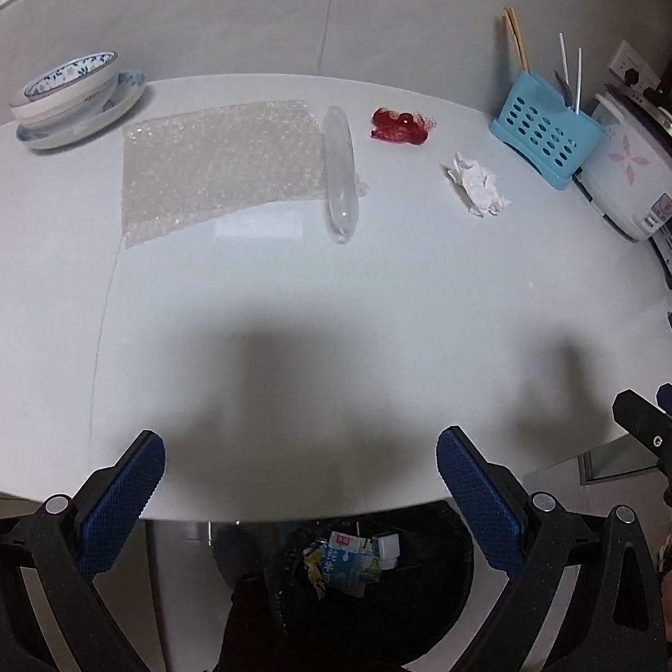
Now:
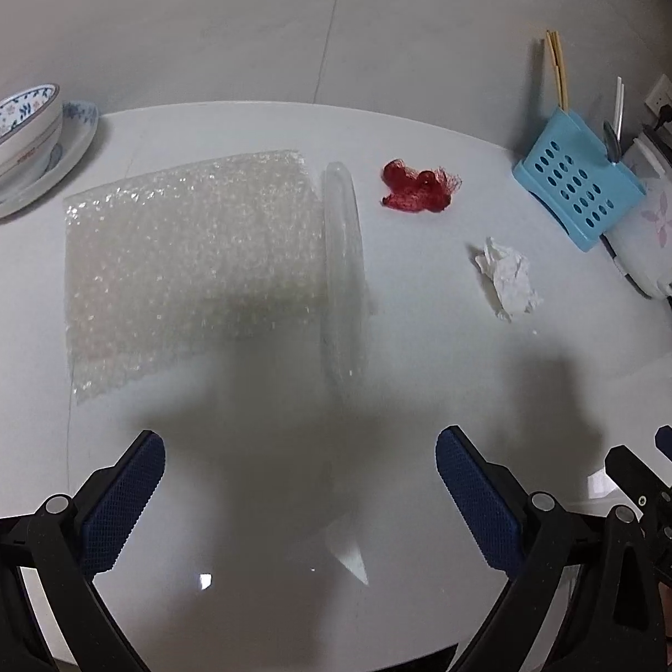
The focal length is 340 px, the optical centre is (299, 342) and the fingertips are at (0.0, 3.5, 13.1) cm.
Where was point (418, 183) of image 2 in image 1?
[399, 122]
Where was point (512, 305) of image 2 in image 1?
[480, 200]
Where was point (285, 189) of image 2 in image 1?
[295, 124]
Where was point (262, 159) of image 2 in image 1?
[278, 105]
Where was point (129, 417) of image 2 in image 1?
[166, 267]
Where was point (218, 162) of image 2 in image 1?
[245, 106]
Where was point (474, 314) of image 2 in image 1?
[450, 210]
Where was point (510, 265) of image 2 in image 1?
[477, 175]
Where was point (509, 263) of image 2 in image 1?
[475, 173]
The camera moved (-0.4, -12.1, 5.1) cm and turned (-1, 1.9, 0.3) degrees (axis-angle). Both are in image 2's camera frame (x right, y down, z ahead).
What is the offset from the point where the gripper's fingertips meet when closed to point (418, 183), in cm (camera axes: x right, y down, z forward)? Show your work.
In image 1: (399, 122)
Lens distortion: too large to triangulate
Depth ≈ 27.8 cm
Right of the camera ≈ 11.1 cm
Down from the camera ≈ -14.9 cm
Offset = (right, down, depth) - fingertips = (11.1, -14.9, 27.8) - (0.0, 3.5, 13.1) = (11.1, -18.4, 14.7) cm
Between the fingers? no
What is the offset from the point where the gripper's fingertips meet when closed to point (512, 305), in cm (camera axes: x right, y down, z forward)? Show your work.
In image 1: (480, 200)
Lens distortion: too large to triangulate
Depth ≈ 24.4 cm
Right of the camera ≈ 17.9 cm
Down from the camera ≈ -3.1 cm
Offset = (right, down, depth) - fingertips = (17.9, -3.1, 24.4) - (0.0, 3.5, 13.1) = (17.9, -6.6, 11.3) cm
Between the fingers? no
